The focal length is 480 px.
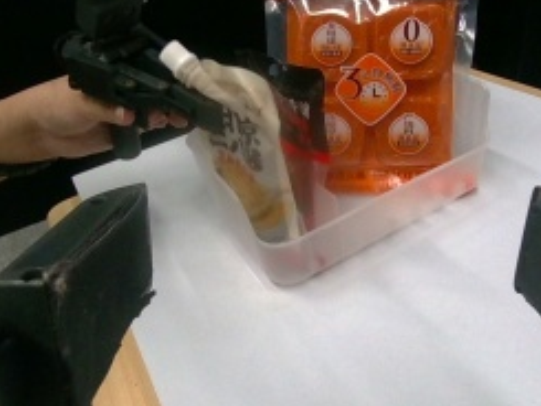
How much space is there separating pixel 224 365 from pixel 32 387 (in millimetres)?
272

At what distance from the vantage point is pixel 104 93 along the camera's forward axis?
1.153 ft

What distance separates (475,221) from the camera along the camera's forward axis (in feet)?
1.29

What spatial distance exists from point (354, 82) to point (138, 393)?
0.30m

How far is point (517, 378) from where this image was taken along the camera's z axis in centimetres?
27.8

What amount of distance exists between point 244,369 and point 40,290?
0.906ft

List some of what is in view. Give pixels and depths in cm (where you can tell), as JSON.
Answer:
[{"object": "soft spouted pouch", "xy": [246, 153], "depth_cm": 31.2}, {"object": "clear plastic bin", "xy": [394, 210]}]

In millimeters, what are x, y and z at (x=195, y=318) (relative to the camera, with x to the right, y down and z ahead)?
(-56, 87, 365)

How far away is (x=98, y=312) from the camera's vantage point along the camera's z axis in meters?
0.08

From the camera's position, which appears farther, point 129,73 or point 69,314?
point 129,73

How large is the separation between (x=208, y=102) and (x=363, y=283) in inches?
6.89

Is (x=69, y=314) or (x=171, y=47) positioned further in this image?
(x=171, y=47)

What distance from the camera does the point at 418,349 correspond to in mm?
307

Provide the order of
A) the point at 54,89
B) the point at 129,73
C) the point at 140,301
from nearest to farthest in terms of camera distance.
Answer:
the point at 140,301
the point at 129,73
the point at 54,89

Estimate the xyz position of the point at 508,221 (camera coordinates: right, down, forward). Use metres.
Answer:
(0.195, 0.015, 0.385)

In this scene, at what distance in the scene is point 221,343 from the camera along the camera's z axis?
0.34 metres

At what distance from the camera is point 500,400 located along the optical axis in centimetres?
27.0

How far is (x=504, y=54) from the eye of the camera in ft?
5.14
